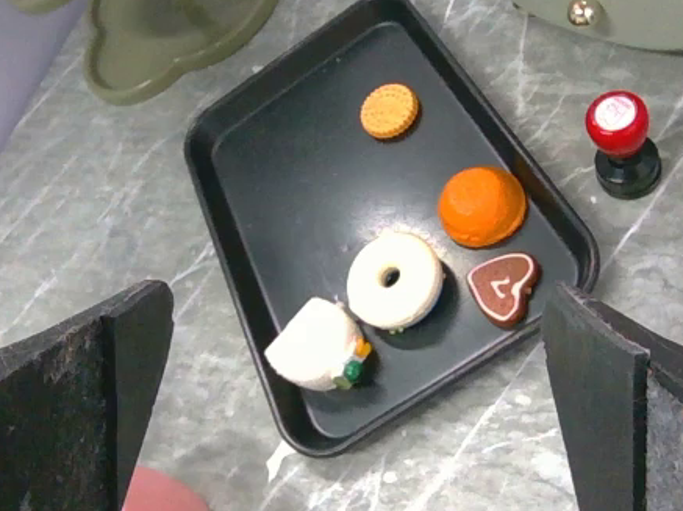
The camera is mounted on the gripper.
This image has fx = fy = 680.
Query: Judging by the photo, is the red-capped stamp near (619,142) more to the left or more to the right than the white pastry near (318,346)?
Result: Right
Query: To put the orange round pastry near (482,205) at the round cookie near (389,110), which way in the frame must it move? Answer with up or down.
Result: Up
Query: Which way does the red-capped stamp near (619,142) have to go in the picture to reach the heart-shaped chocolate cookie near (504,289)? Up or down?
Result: Down
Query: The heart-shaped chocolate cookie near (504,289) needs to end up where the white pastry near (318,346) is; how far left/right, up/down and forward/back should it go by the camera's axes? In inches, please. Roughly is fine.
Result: Left by 5 inches, down by 2 inches and forward by 0 inches
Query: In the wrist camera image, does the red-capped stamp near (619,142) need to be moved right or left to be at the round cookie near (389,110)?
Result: Left
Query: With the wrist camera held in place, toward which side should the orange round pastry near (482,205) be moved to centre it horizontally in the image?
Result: Left
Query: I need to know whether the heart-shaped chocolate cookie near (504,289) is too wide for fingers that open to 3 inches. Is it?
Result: No
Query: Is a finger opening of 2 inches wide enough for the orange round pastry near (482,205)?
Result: No
